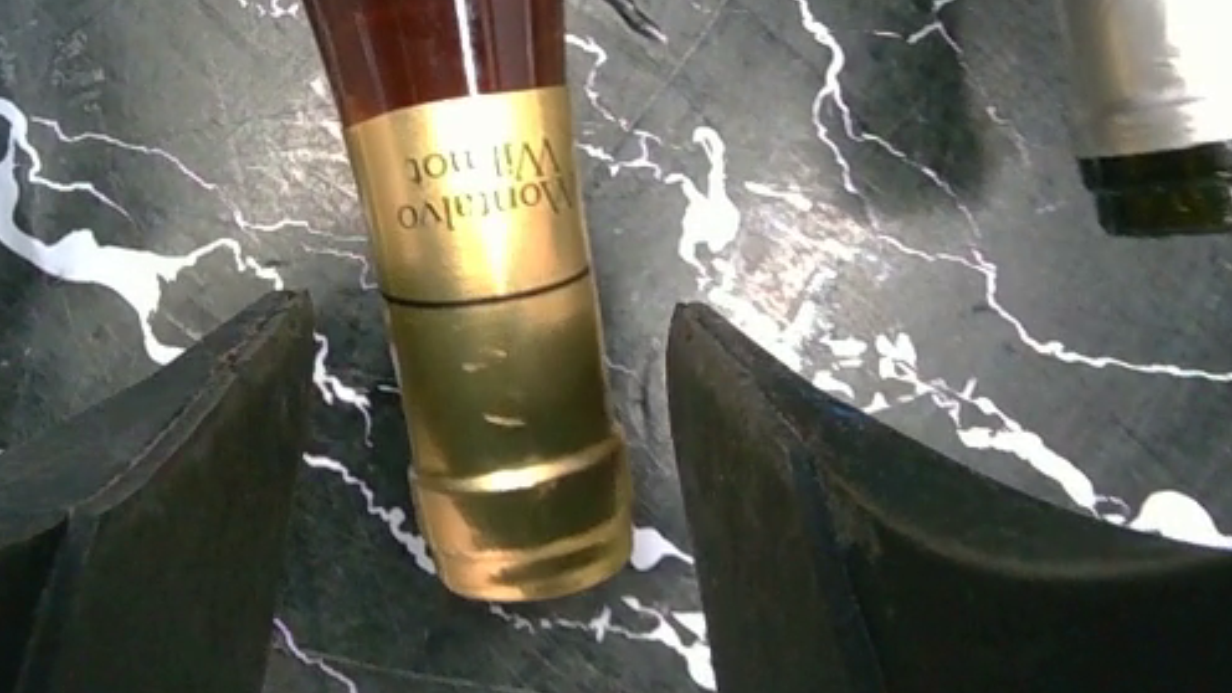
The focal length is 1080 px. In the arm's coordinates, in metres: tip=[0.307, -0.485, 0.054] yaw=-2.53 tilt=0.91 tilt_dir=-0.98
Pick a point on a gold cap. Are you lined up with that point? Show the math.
Gold cap: pixel (500, 433)
Spot straight below the gripper: (485, 321)
Error right in the image: about 0.002 m
Error up in the image: about -0.013 m
Image right, in the arm's axes = (cos(yaw), sin(yaw)) = (cos(-2.53), sin(-2.53)) = (-0.819, -0.574)
Image up, in the arm's axes = (-sin(yaw), cos(yaw)) = (0.574, -0.819)
Move = error right * image right + error up * image up = 0.002 * (-0.819, -0.574) + (-0.013) * (0.574, -0.819) = (-0.009, 0.009) m
New position = tip + move = (0.307, -0.485) + (-0.009, 0.009) = (0.298, -0.476) m
Length of the move = sqrt((-0.009)^2 + 0.009^2) = 0.013 m
Lined up (within 0.02 m)? 0.013 < 0.02, so yes
